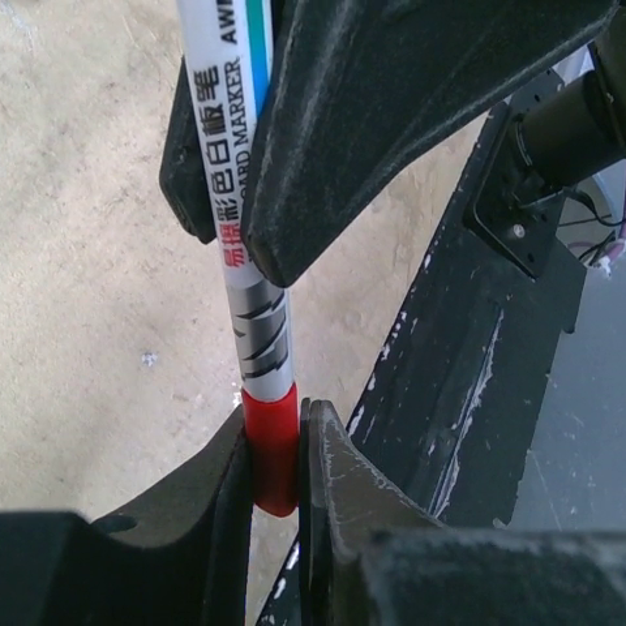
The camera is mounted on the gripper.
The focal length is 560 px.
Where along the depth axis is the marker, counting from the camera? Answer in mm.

Approx. 67 millimetres

